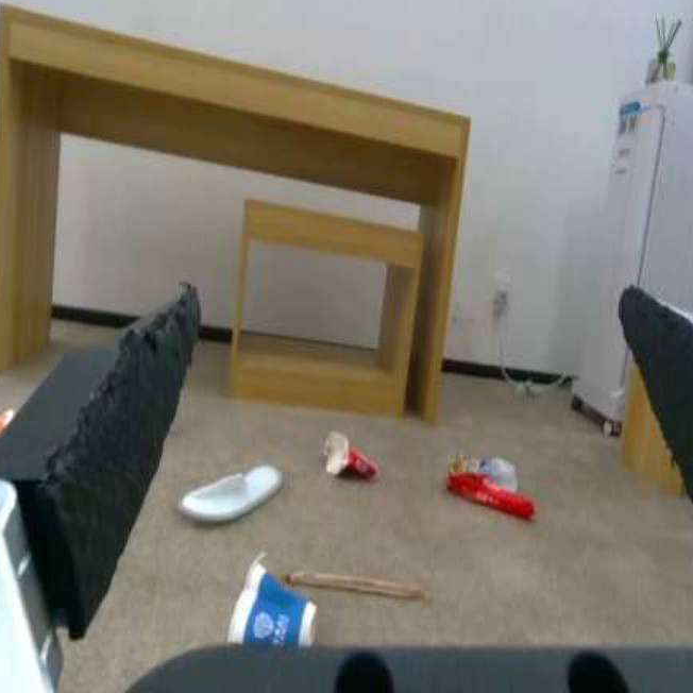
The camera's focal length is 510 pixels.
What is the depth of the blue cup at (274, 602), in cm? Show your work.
Physical size: about 11.5 cm
Edges: (239, 598), (317, 607)
Size in pixels = sqrt((317 - 239)^2 + (607 - 598)^2) = 79 px
Depth = focal length * physical size / size in pixels = 510 * 11.5 / 79 = 74.2 cm
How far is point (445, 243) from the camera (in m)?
1.62
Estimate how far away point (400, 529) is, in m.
1.08
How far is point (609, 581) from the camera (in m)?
1.04
